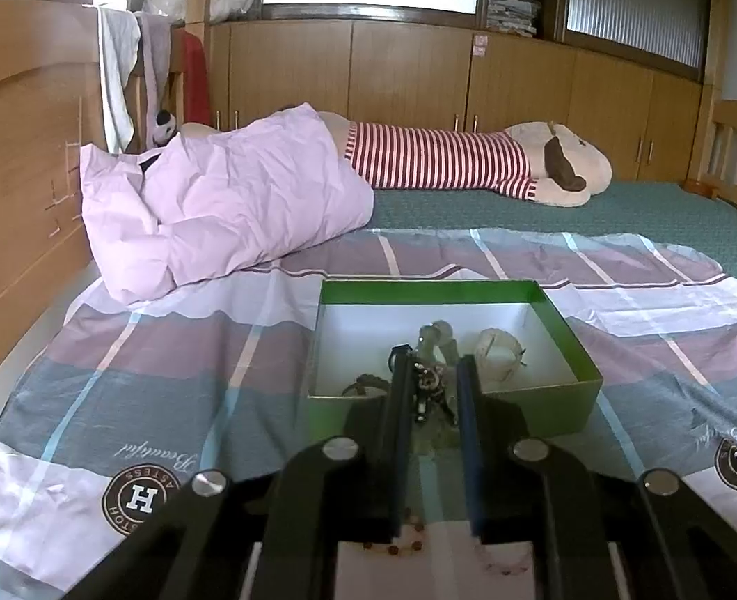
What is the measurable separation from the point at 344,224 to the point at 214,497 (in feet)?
2.433

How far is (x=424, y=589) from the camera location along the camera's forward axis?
0.855 feet

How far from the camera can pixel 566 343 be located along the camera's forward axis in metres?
0.431

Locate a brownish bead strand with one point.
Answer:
[401, 541]

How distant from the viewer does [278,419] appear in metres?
0.414

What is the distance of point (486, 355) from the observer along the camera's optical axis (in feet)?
1.577

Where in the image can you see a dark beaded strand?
(361, 387)

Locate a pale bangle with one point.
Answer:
(499, 350)

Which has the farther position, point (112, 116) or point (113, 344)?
point (112, 116)

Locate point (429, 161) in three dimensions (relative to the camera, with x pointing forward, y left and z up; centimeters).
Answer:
(108.2, -15.6, 36.6)

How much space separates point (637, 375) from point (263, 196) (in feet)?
2.040

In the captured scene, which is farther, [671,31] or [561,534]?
[671,31]

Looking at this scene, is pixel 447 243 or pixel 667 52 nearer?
pixel 447 243

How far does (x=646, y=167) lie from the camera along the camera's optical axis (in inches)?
53.90

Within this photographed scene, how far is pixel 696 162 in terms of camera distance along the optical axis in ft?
4.338

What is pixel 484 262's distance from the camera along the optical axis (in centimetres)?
73.3

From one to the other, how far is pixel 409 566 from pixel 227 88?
4.283 feet

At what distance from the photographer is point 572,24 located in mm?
1132

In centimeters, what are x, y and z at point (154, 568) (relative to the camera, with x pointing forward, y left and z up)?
(5.0, 3.4, -4.1)

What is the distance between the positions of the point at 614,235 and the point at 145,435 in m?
0.923
